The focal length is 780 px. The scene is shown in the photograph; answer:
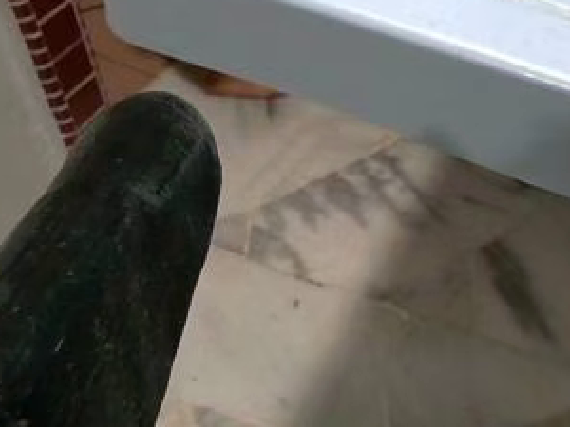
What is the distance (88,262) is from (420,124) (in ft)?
0.58

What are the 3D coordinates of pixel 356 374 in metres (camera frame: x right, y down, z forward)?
(0.083, 0.185, 0.918)

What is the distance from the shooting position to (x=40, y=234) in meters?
0.07

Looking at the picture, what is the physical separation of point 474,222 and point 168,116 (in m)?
0.97

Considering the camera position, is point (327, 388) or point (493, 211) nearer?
point (327, 388)

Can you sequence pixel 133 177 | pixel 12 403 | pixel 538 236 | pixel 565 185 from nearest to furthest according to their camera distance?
1. pixel 12 403
2. pixel 133 177
3. pixel 565 185
4. pixel 538 236

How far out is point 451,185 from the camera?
1064 millimetres

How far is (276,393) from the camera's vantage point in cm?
91.6

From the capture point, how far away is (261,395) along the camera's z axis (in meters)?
0.92

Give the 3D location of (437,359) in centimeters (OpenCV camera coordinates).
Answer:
(18.0, 17.2, 91.8)

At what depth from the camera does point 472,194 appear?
105.4 centimetres

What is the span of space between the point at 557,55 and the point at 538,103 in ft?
0.05

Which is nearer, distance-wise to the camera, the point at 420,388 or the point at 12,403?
the point at 12,403

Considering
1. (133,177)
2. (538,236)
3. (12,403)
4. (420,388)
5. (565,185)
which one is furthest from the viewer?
(538,236)

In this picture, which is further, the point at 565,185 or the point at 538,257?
the point at 538,257

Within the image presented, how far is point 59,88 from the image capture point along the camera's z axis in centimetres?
80.6

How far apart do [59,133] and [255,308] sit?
30.9cm

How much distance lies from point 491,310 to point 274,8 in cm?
78.1

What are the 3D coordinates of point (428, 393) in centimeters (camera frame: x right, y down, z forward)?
(16.5, 20.6, 89.8)

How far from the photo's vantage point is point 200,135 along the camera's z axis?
0.322 ft

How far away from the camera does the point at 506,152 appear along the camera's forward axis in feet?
0.73

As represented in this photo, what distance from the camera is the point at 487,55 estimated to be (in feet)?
0.68

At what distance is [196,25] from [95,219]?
0.19m
